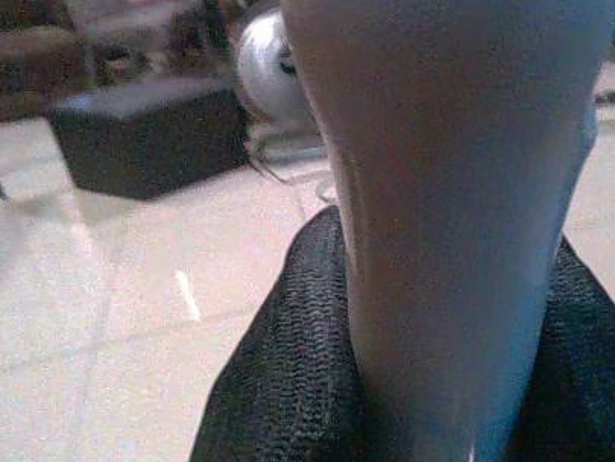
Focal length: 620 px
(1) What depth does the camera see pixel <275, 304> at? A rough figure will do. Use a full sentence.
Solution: The distance from the camera to pixel <275, 304> is 7 cm.
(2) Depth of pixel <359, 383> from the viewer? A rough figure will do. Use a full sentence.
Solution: The z-distance from the camera to pixel <359, 383> is 6 cm.
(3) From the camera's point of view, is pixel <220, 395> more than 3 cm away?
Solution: yep
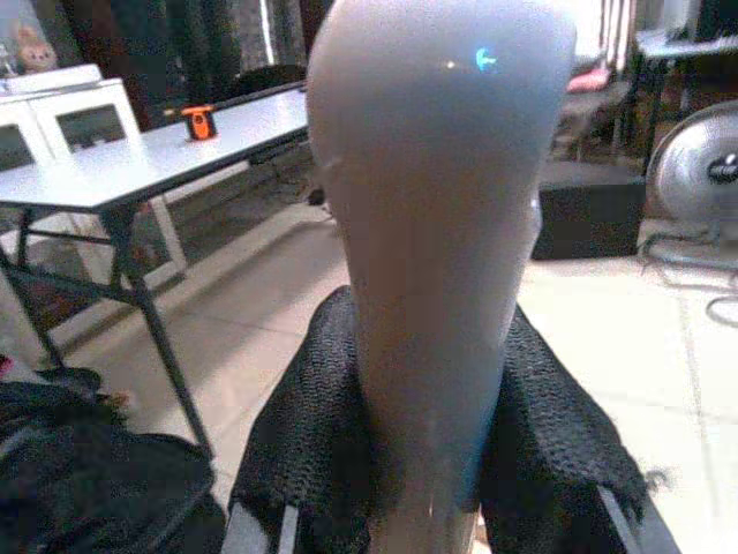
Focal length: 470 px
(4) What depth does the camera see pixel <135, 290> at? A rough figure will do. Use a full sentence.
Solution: The distance from the camera to pixel <135, 290> is 90 cm.
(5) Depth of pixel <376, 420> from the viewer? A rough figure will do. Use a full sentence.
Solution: The z-distance from the camera to pixel <376, 420> is 6 cm.
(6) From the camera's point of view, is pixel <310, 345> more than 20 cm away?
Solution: nope
